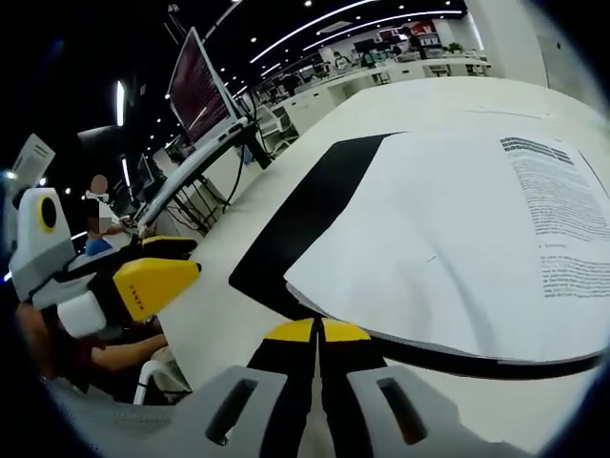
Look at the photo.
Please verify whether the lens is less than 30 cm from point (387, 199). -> yes
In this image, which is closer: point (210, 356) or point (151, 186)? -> point (210, 356)
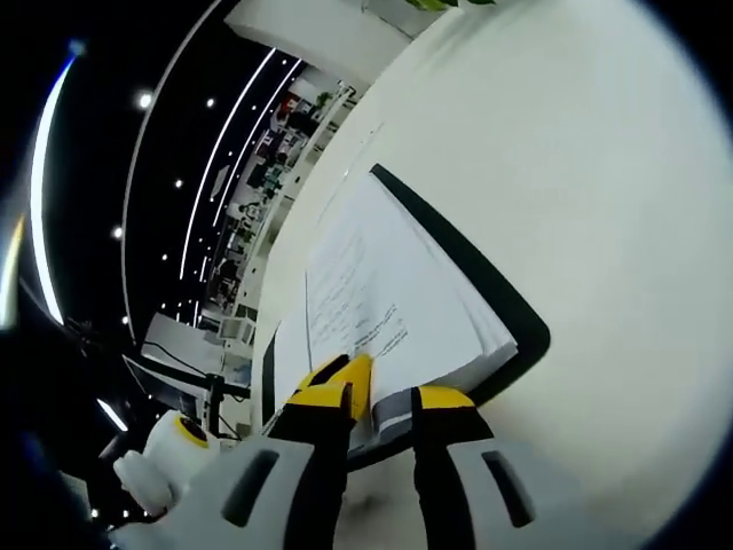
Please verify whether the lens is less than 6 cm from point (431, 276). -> no
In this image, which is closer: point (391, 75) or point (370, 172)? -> point (370, 172)
